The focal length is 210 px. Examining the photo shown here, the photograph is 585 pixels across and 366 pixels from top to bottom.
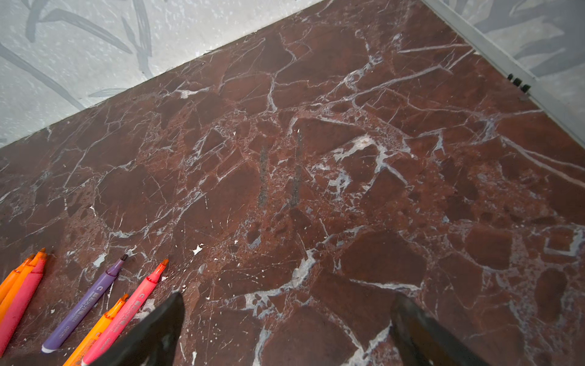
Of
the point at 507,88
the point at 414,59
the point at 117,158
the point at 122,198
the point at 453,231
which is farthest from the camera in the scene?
the point at 117,158

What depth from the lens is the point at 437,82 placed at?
25.9cm

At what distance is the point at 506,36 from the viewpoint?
293 millimetres

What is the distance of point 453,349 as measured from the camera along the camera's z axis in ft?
0.20

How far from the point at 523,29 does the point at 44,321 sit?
0.73m

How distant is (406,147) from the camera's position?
0.23m

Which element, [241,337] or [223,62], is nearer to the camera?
[241,337]

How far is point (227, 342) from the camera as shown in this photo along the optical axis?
202 millimetres

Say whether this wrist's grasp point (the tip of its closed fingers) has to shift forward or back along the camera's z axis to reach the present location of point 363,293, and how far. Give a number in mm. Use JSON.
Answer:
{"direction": "forward", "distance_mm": 94}

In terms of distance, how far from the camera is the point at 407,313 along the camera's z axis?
0.264ft

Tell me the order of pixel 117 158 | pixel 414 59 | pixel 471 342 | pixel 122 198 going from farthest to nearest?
pixel 117 158, pixel 122 198, pixel 414 59, pixel 471 342

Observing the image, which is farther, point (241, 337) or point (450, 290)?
point (241, 337)

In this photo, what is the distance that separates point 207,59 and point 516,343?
559mm

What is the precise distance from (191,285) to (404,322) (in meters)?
0.23

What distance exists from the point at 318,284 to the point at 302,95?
0.802 ft

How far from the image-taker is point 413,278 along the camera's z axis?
0.18 metres

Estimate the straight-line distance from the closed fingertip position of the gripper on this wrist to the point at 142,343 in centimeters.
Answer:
5.3

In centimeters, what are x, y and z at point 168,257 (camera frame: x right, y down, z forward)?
(-14.8, 8.6, 26.0)

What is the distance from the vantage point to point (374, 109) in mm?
268

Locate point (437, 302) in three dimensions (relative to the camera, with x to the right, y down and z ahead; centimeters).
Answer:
(12.8, 9.2, 17.2)

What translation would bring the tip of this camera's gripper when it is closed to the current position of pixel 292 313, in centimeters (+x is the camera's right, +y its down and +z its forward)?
(0.8, 6.5, 10.3)

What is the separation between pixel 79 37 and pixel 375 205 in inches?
24.59

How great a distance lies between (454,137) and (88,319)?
477mm

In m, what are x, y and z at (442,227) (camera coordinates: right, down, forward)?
(0.149, 0.037, 0.193)

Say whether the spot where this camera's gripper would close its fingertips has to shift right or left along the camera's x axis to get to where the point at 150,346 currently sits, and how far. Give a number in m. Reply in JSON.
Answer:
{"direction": "left", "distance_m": 0.045}

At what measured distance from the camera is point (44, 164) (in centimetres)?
43.6

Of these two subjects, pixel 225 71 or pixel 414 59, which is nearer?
pixel 414 59
